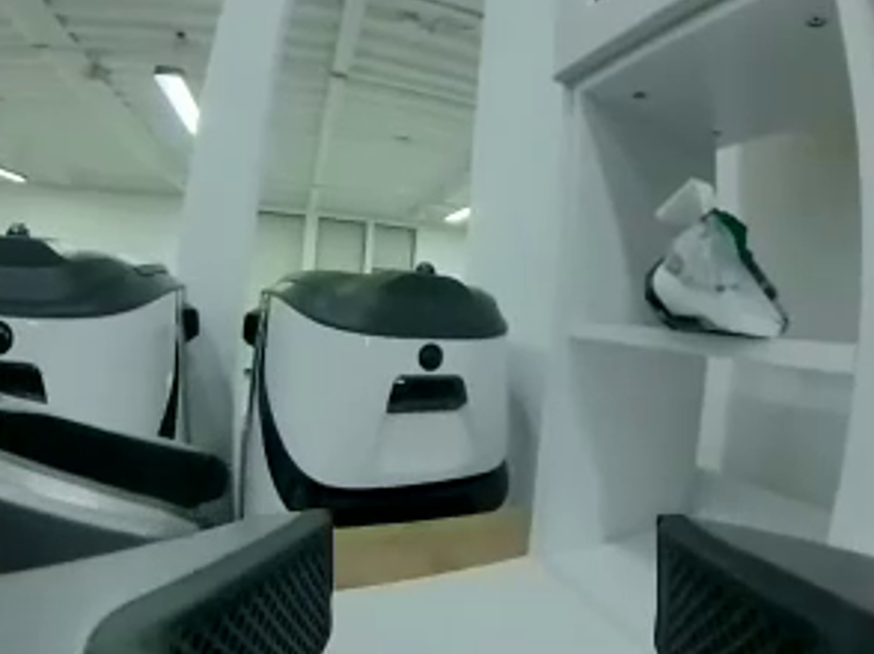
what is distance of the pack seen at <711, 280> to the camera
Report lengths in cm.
about 26 cm
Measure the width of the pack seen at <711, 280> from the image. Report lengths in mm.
about 72 mm
